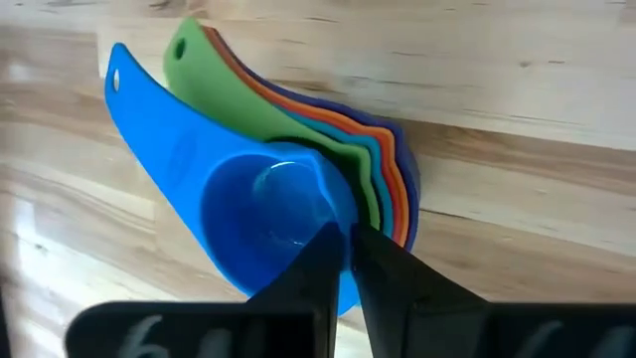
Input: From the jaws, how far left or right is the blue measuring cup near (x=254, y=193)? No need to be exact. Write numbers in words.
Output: Left thirty-six millimetres.
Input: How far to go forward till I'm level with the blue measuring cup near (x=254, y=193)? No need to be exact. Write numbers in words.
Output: Twenty-three millimetres.
